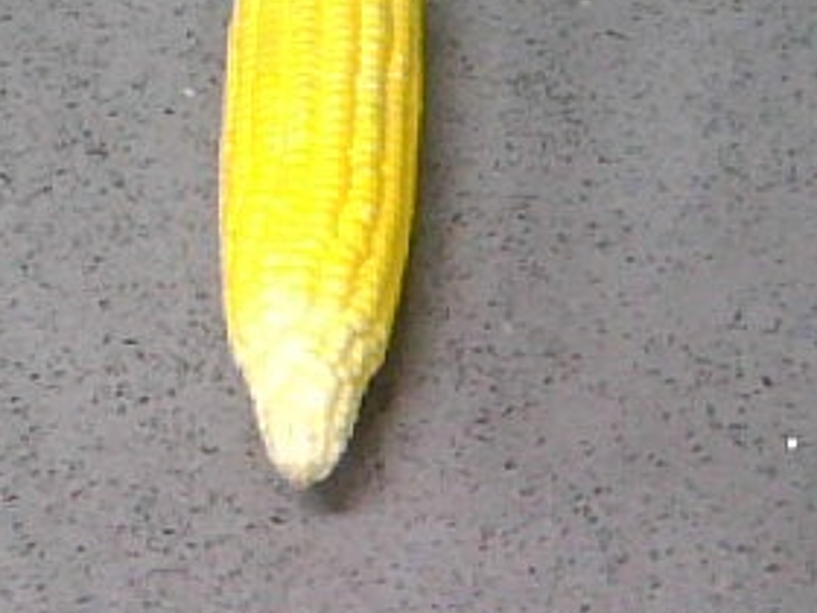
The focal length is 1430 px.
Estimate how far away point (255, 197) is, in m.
0.328
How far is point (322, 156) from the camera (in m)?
0.328
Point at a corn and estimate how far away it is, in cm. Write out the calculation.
Pixel: (319, 159)
Edge pixels: (219, 169), (414, 182)
Size in pixels = sqrt((414 - 219)^2 + (182 - 169)^2) = 195 px
Actual size ≈ 4.7 cm
Depth = focal length * actual size / size in pixels = 1430 * 4.7 / 195 = 34.5 cm
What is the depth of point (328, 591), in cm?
31.5
